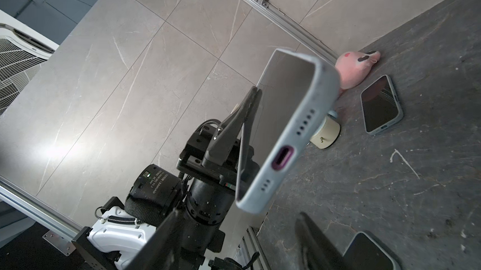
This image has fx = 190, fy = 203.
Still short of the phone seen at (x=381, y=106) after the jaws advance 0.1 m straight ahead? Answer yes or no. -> Yes
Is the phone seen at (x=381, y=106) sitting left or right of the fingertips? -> That's right.
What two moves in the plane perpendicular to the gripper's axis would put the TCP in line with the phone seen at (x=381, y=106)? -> Move the gripper 0.316 m right and 0.083 m down.
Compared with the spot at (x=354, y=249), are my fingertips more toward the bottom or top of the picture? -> The fingertips are closer to the top edge than the spot at (x=354, y=249).
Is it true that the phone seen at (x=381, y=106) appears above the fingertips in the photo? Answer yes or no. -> Yes.
